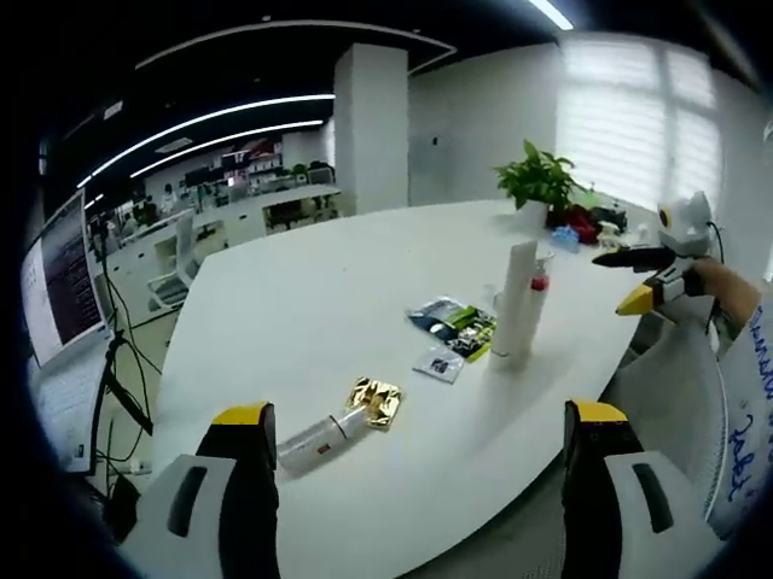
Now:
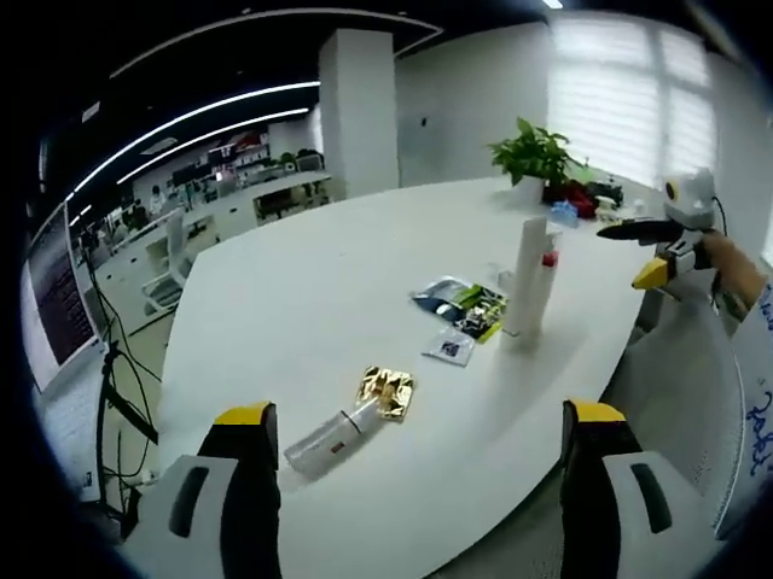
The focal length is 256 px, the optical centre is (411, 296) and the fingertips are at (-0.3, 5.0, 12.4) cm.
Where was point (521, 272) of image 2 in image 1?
[509, 294]
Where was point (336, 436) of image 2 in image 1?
[323, 438]
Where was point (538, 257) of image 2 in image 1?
[527, 281]
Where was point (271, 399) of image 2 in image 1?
[268, 400]
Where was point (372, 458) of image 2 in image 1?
[359, 462]
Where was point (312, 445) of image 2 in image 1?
[299, 445]
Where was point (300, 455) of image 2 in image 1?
[287, 453]
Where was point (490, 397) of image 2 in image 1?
[478, 414]
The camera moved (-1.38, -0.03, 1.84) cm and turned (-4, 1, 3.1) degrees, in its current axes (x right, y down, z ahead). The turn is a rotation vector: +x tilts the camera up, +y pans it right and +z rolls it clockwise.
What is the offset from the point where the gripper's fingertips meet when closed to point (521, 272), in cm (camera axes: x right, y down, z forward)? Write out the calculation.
Same point in image 1: (509, 294)
Lens distortion: too large to triangulate
Depth ≈ 26.2 cm
Right of the camera ≈ 12.0 cm
Down from the camera ≈ -2.6 cm
Offset = (right, down, depth) - fingertips = (12.0, -2.6, 26.2) - (-0.3, 5.0, 12.4) = (12.3, -7.6, 13.8) cm
Would the fingertips close on that exact spot? no
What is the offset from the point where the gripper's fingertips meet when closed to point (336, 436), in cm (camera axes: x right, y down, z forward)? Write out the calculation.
Same point in image 1: (323, 438)
Lens distortion: too large to triangulate
Depth ≈ 22.2 cm
Right of the camera ≈ -7.6 cm
Down from the camera ≈ 14.1 cm
Offset = (right, down, depth) - fingertips = (-7.6, 14.1, 22.2) - (-0.3, 5.0, 12.4) = (-7.3, 9.1, 9.8) cm
Would the fingertips close on that exact spot? no
